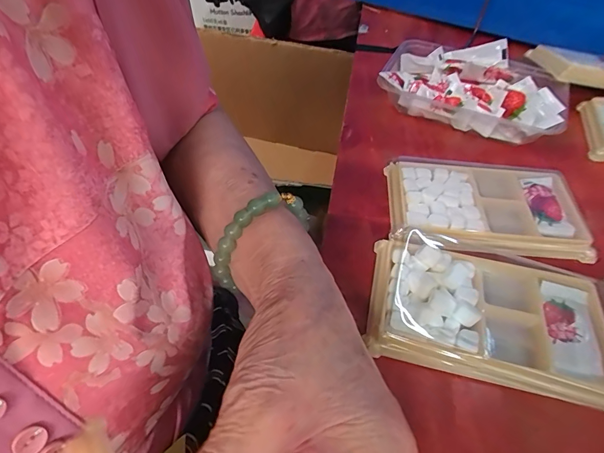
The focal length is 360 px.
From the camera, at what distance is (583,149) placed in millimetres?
342

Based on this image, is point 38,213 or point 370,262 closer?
point 38,213

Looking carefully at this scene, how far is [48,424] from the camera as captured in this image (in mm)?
166

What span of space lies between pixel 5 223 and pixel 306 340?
0.128 m

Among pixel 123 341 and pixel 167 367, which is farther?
pixel 167 367

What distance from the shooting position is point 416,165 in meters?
0.294

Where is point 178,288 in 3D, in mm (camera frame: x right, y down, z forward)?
(-72, 36, 212)

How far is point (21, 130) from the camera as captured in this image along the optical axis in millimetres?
135

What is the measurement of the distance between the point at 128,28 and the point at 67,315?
140 mm

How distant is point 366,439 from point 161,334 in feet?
0.416

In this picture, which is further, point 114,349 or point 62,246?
point 114,349

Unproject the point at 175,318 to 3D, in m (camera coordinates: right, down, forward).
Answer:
(-0.072, 0.053, 0.209)

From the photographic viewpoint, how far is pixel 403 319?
0.696 ft

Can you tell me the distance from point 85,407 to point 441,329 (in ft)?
0.623

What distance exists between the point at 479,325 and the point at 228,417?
154mm

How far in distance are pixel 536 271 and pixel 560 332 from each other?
0.130 ft

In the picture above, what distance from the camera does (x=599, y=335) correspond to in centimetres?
20.9

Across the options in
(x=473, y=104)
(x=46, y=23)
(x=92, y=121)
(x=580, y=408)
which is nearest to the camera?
(x=46, y=23)

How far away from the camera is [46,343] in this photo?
0.161 m

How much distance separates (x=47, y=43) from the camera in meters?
0.143

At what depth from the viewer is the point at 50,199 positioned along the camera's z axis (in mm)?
149

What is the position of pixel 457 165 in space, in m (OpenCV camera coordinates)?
(0.126, -0.049, 0.293)

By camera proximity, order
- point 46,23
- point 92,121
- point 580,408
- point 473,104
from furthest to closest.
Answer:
point 473,104, point 580,408, point 92,121, point 46,23
